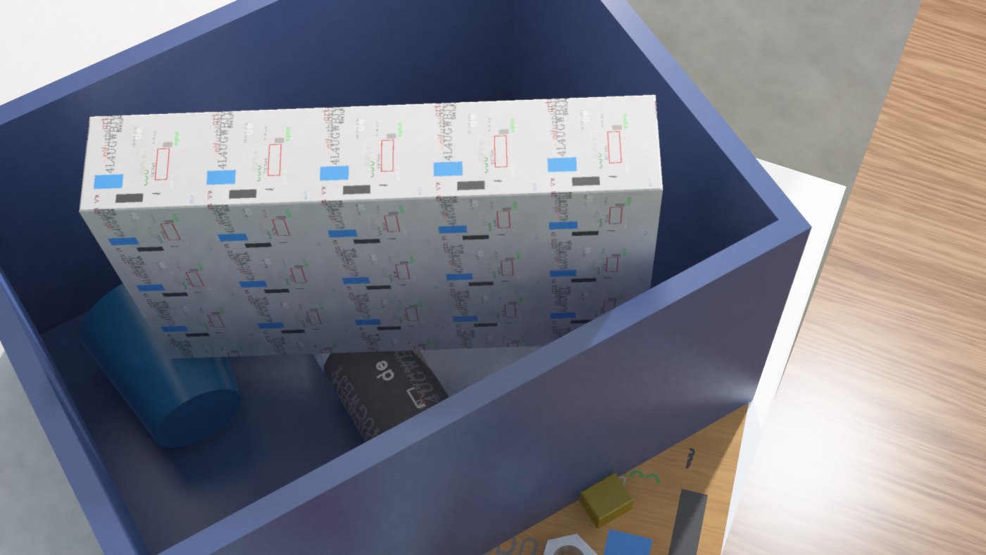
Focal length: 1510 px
**The cup @ (156, 379) and the box @ (377, 222): which of them is farther from the lens?**
cup

**How far back from the spot at pixel (467, 75) is the spot at pixel (946, 57) along the optical axis in inches? Just the number.**
42.8

**In terms of depth, which comes first from the camera: the spot at pixel (860, 225) or the spot at pixel (706, 215)?**
spot at pixel (706, 215)

**What's the length of the vector from the box @ (377, 222) to the block @ (606, 500) in inches? Just the number.**
10.8

